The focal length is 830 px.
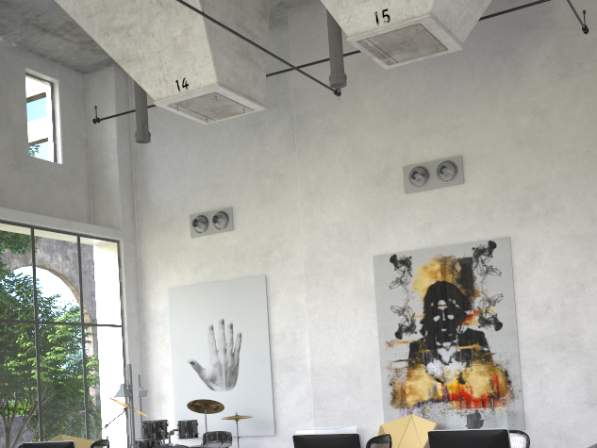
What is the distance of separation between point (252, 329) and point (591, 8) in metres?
7.92

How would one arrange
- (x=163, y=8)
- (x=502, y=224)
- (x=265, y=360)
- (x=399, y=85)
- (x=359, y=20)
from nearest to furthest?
(x=359, y=20), (x=163, y=8), (x=502, y=224), (x=399, y=85), (x=265, y=360)

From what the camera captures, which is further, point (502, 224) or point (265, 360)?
point (265, 360)

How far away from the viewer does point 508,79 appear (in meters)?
13.4

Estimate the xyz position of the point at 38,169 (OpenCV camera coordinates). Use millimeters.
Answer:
(-5071, -1038, 16472)

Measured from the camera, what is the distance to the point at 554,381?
12343mm

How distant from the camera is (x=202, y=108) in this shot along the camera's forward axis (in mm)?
12230

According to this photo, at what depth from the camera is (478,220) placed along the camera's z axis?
13.3m

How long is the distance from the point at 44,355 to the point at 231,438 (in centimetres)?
2167

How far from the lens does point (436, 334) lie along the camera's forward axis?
13.4m

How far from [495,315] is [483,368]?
86 cm

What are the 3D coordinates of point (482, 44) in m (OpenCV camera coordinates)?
(2.94, -2.83, 13.73)

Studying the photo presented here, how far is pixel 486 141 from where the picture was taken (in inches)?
530

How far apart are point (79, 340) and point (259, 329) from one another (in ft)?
74.3

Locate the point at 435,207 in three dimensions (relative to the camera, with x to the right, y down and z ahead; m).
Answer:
(2.24, -0.26, 13.73)

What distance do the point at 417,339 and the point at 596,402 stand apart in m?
2.98

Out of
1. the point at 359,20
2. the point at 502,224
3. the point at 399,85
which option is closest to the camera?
the point at 359,20

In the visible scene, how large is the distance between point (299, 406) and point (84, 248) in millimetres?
33925

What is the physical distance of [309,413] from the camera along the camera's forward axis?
14.9 meters

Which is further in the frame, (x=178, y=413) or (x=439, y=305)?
(x=178, y=413)

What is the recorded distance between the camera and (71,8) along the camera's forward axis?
12359mm

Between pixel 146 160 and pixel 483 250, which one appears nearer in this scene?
pixel 483 250

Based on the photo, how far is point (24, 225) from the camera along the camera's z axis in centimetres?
1498
